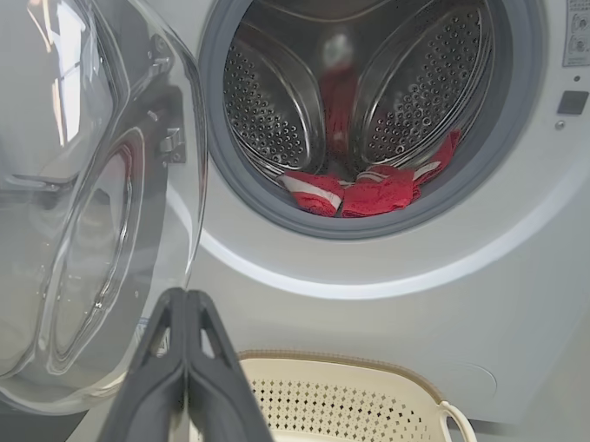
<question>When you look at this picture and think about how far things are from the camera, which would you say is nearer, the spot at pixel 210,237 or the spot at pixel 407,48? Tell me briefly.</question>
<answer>The spot at pixel 210,237 is closest.</answer>
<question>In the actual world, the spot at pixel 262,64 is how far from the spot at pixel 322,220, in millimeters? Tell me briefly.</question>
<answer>Around 378 millimeters, point to point.</answer>
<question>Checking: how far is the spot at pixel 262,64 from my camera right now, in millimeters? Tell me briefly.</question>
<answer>Somewhere near 779 millimeters.</answer>
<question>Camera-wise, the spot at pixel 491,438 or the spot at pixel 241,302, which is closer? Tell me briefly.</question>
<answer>The spot at pixel 241,302 is closest.</answer>
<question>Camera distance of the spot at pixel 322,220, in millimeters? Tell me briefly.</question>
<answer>Its depth is about 534 millimeters.</answer>
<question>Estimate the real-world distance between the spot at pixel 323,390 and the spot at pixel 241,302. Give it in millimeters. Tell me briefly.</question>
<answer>Just about 168 millimeters.</answer>
